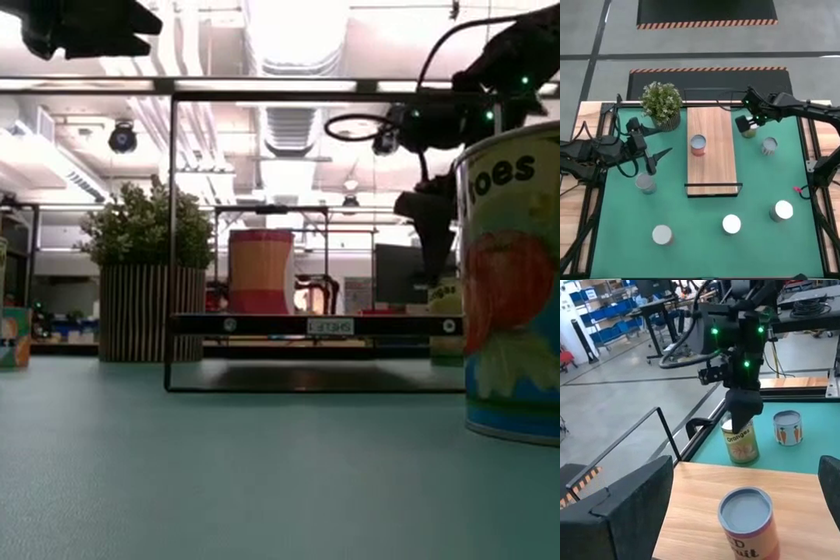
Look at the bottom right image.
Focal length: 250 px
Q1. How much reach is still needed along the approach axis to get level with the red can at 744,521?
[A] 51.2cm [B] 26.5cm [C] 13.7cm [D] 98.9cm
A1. [C]

